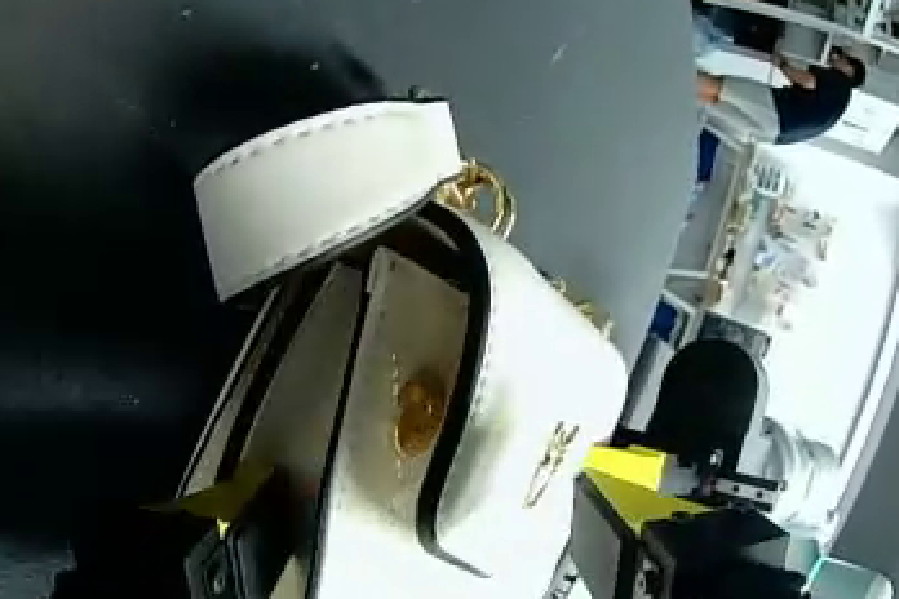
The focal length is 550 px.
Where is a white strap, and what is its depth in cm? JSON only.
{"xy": [316, 182], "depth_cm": 8.0}
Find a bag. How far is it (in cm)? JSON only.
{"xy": [424, 383], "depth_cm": 10.0}
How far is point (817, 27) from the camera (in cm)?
262.7
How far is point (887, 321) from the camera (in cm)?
354.3
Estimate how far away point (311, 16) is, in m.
0.094
